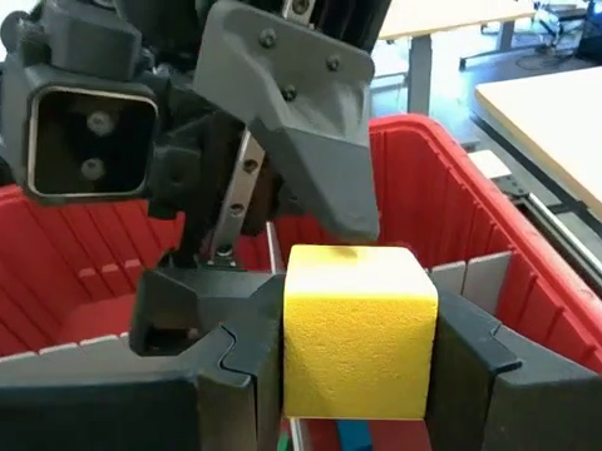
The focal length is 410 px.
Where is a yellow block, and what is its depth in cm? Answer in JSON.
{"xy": [358, 328], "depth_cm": 7.9}
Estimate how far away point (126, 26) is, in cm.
15.1
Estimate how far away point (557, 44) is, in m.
3.391
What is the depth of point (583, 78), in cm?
91.0
